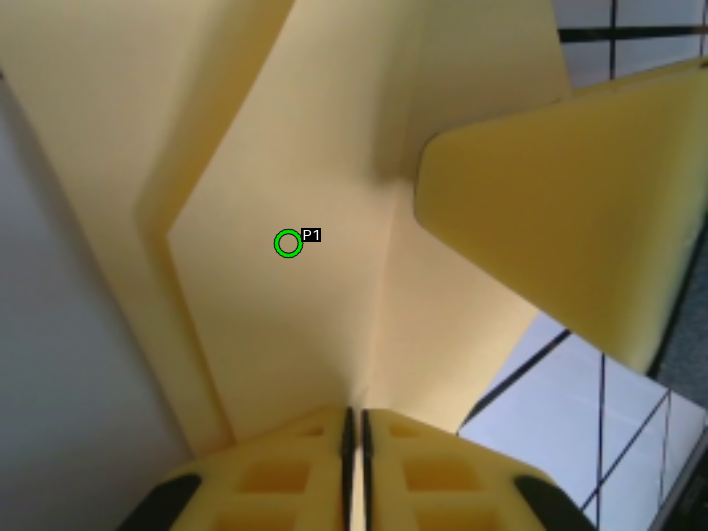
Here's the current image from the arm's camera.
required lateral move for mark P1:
Left.
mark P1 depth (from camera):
7.9 cm.
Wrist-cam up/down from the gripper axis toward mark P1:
Up.
